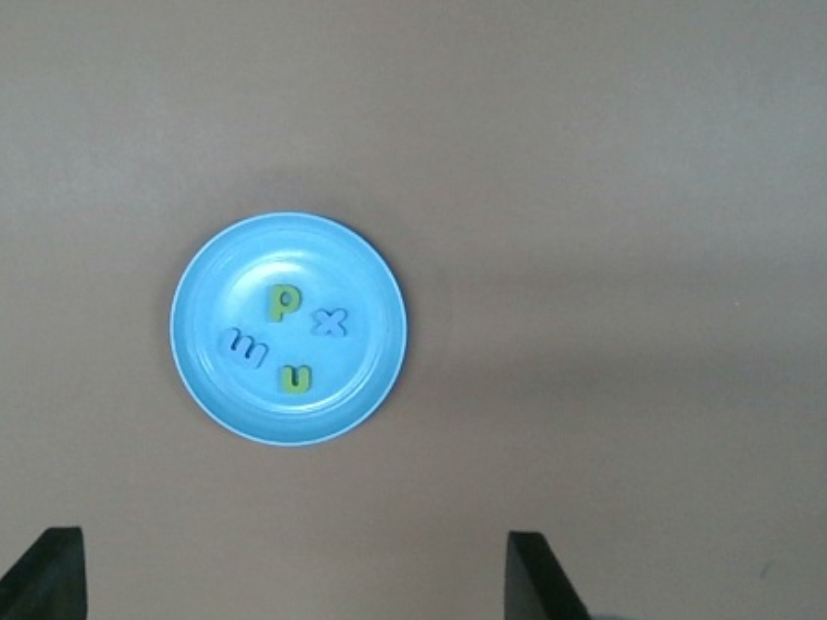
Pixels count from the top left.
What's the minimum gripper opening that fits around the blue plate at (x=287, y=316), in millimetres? My estimate is 198 mm.
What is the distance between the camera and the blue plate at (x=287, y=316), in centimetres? 62.1 cm, roughly.
